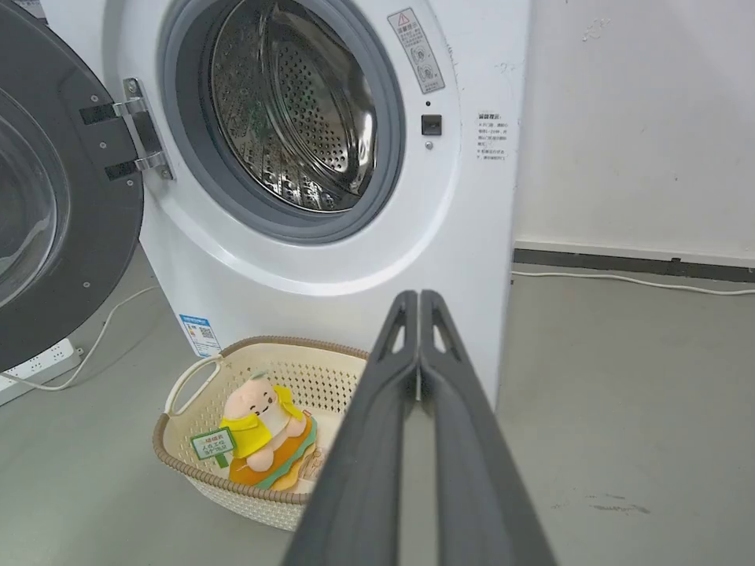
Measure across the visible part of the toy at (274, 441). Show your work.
True size ≈ 13.9 cm
Opposite edges: (223, 412), (305, 459)
Size in pixels = √((305 − 223)² + (459 − 412)²) = 95 px
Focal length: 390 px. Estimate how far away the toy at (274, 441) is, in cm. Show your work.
Depth = focal length × true size ÷ size in pixels = 390 × 13.9 ÷ 95 = 57.1 cm
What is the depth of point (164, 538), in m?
0.530
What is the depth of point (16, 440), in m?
0.684
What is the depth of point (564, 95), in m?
0.819
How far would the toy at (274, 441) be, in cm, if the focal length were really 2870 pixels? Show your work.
Depth = focal length × true size ÷ size in pixels = 2870 × 13.9 ÷ 95 = 419.9 cm
